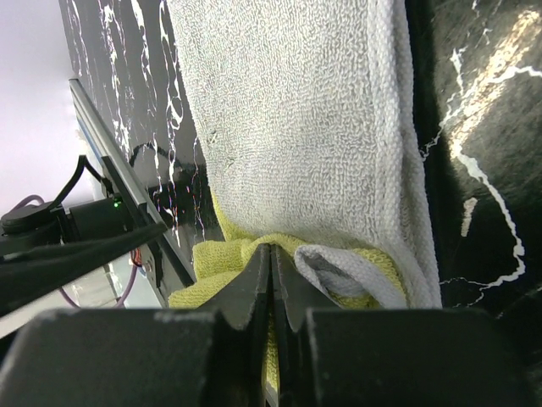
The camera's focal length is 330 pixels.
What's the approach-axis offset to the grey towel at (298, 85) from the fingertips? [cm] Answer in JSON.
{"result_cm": 2.2}

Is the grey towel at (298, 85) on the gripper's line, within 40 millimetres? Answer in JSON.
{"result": false}

